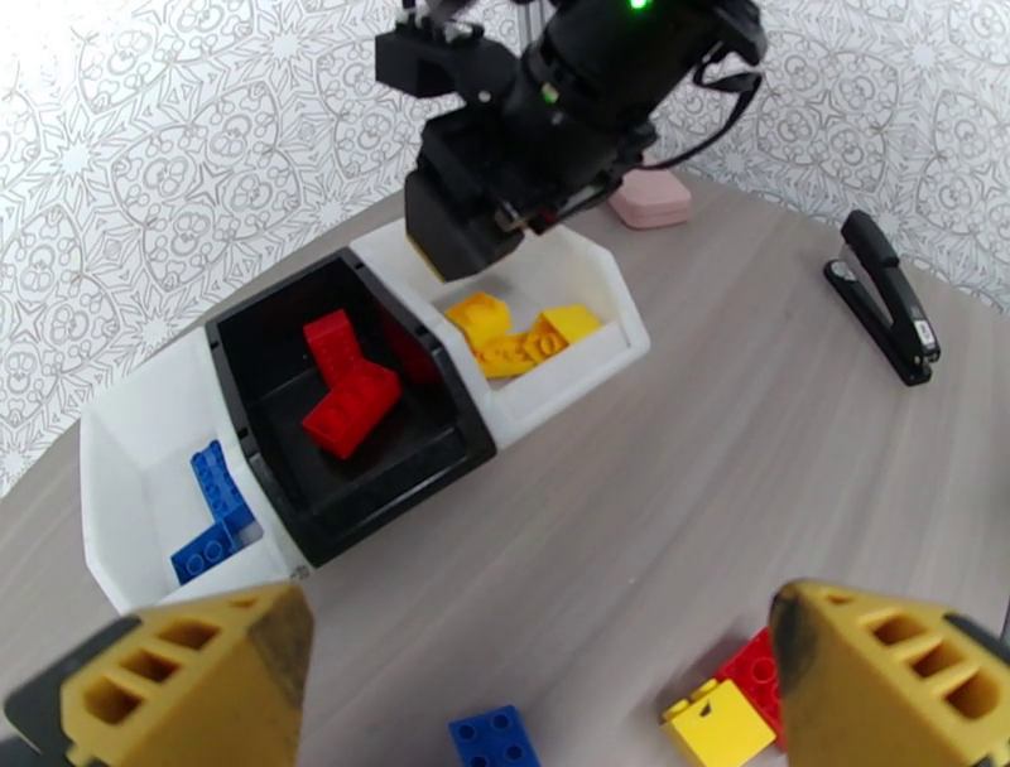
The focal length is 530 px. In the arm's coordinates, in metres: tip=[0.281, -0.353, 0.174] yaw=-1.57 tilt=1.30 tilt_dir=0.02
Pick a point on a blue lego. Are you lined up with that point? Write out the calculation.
Blue lego: pixel (493, 738)
Going straight down, the gripper lands at: (557, 725)
Error right in the picture ≈ -0.028 m
Error up in the picture ≈ -0.009 m
Picture right, in the arm's axes = (cos(yaw), sin(yaw)) = (cos(-1.57), sin(-1.57)) = (0.001, -1.000)
Picture up, in the arm's axes = (-sin(yaw), cos(yaw)) = (1.000, 0.001)
Move = error right · picture right + error up · picture up = -0.028 · (0.001, -1.000) + (-0.009) · (1.000, 0.001) = (-0.009, 0.028) m
Target = tip + move = (0.281, -0.353) + (-0.009, 0.028) = (0.272, -0.325) m
Length of the move = √((-0.009)² + 0.028²) = 0.029 m
Lined up (within 0.02 m)? 0.029 ≥ 0.02, so no
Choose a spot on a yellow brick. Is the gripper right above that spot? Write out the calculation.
Yellow brick: pixel (481, 316)
Going straight down, the gripper lands at: (557, 725)
Error right in the picture ≈ -0.042 m
Error up in the picture ≈ 0.253 m
Picture right, in the arm's axes = (cos(yaw), sin(yaw)) = (cos(-1.57), sin(-1.57)) = (0.001, -1.000)
Picture up, in the arm's axes = (-sin(yaw), cos(yaw)) = (1.000, 0.001)
Move = error right · picture right + error up · picture up = -0.042 · (0.001, -1.000) + 0.253 · (1.000, 0.001) = (0.253, 0.042) m
Target = tip + move = (0.281, -0.353) + (0.253, 0.042) = (0.534, -0.311) m
Length of the move = √(0.253² + 0.042²) = 0.256 m
Lined up (within 0.02 m)? 0.256 ≥ 0.02, so no
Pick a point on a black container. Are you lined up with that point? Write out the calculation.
Black container: pixel (331, 501)
Going straight down, the gripper lands at: (557, 725)
Error right in the picture ≈ -0.110 m
Error up in the picture ≈ 0.101 m
Picture right, in the arm's axes = (cos(yaw), sin(yaw)) = (cos(-1.57), sin(-1.57)) = (0.001, -1.000)
Picture up, in the arm's axes = (-sin(yaw), cos(yaw)) = (1.000, 0.001)
Move = error right · picture right + error up · picture up = -0.110 · (0.001, -1.000) + 0.101 · (1.000, 0.001) = (0.101, 0.110) m
Target = tip + move = (0.281, -0.353) + (0.101, 0.110) = (0.382, -0.243) m
Length of the move = √(0.101² + 0.110²) = 0.149 m
Lined up (within 0.02 m)? 0.149 ≥ 0.02, so no
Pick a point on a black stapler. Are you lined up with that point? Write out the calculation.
Black stapler: pixel (907, 337)
Going straight down, the gripper lands at: (557, 725)
Error right in the picture ≈ 0.273 m
Error up in the picture ≈ 0.212 m
Picture right, in the arm's axes = (cos(yaw), sin(yaw)) = (cos(-1.57), sin(-1.57)) = (0.001, -1.000)
Picture up, in the arm's axes = (-sin(yaw), cos(yaw)) = (1.000, 0.001)
Move = error right · picture right + error up · picture up = 0.273 · (0.001, -1.000) + 0.212 · (1.000, 0.001) = (0.212, -0.273) m
Target = tip + move = (0.281, -0.353) + (0.212, -0.273) = (0.493, -0.626) m
Length of the move = √(0.212² + (-0.273)²) = 0.346 m
Lined up (within 0.02 m)? 0.346 ≥ 0.02, so no
